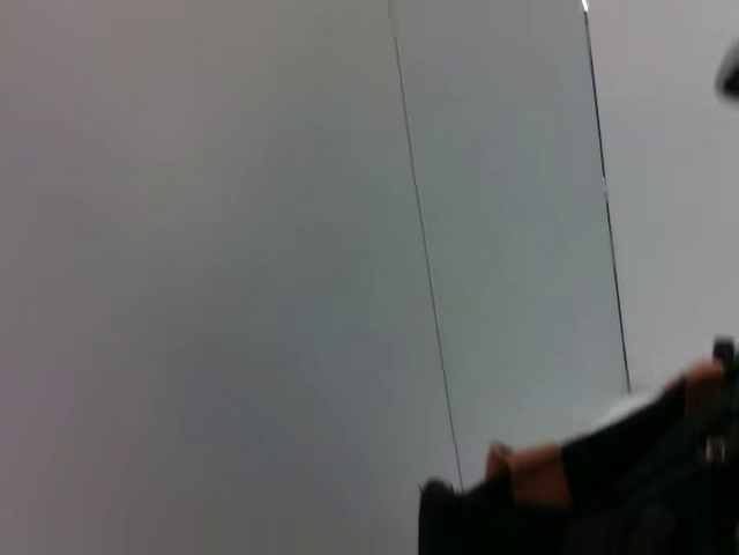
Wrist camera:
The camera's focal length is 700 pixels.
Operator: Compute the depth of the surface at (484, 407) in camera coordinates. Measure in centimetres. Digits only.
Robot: 63.8
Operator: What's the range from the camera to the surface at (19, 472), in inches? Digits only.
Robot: 13.1
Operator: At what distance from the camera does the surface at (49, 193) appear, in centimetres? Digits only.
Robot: 34.4
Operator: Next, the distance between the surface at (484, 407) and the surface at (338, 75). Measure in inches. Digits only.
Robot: 12.6
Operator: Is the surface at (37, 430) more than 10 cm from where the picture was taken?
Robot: yes
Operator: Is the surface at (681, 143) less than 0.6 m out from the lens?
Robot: no
